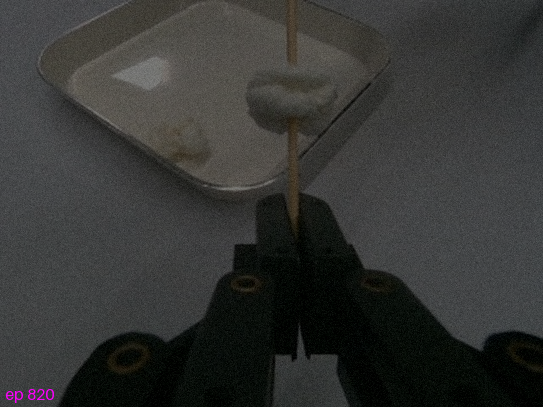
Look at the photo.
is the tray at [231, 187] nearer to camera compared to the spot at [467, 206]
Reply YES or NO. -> YES
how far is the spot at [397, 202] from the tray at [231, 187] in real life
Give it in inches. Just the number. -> 3.1
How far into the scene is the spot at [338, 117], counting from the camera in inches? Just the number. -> 6.8
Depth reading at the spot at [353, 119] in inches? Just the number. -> 7.9
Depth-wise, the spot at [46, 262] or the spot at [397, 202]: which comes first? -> spot at [46, 262]
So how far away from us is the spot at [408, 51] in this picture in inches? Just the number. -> 9.5
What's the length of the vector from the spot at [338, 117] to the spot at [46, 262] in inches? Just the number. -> 5.4
